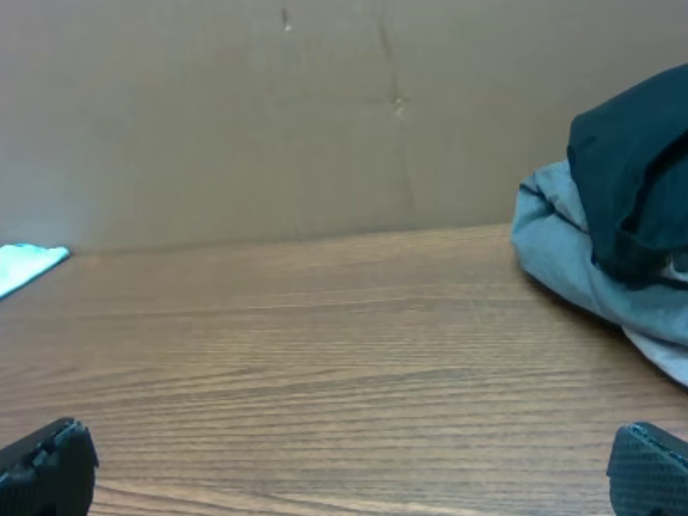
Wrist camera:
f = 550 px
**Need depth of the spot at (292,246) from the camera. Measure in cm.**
About 67.8 centimetres.

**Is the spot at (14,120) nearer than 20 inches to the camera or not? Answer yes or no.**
No

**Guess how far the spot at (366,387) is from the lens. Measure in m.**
It's about 0.407 metres away.

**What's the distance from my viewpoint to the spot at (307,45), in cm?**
Approximately 58.8 centimetres.

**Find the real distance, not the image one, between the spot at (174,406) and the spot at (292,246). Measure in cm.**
About 28.7 centimetres, straight-line.

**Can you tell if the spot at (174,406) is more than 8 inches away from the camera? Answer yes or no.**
Yes

